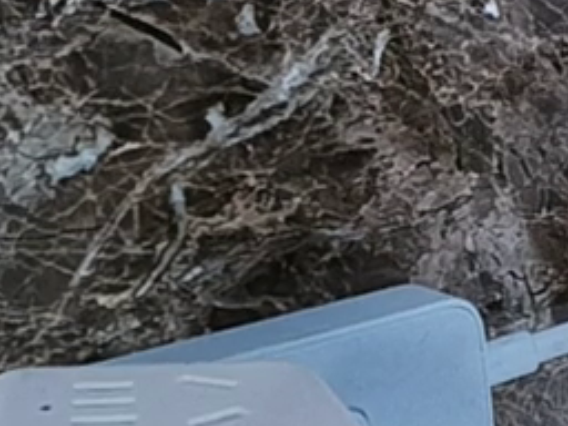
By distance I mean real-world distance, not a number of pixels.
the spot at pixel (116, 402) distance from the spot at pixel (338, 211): 89 mm
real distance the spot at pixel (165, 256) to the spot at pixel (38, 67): 49 mm
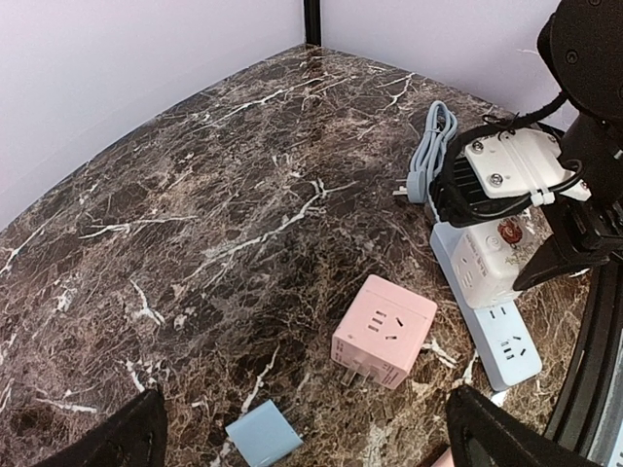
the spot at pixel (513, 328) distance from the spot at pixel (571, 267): 98 mm
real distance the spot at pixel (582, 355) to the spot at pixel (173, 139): 609 mm
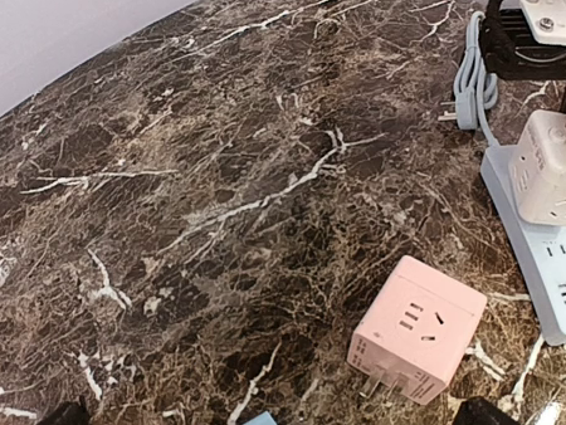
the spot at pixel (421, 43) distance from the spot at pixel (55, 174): 449 mm
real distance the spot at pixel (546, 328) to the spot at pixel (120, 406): 298 mm
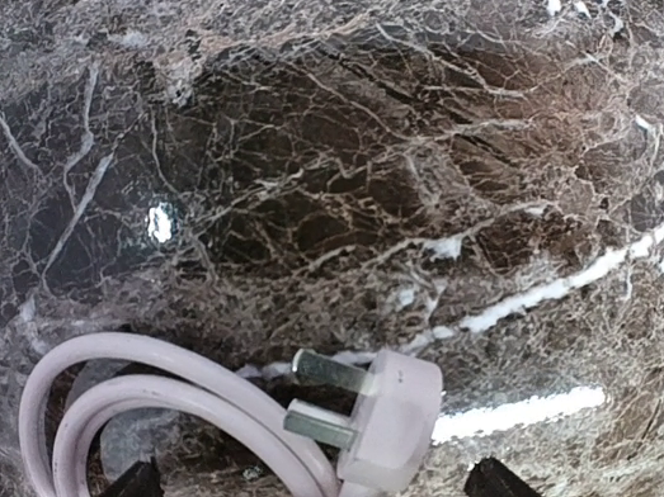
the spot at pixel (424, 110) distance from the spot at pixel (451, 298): 57 mm
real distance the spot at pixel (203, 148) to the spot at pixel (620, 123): 143 mm
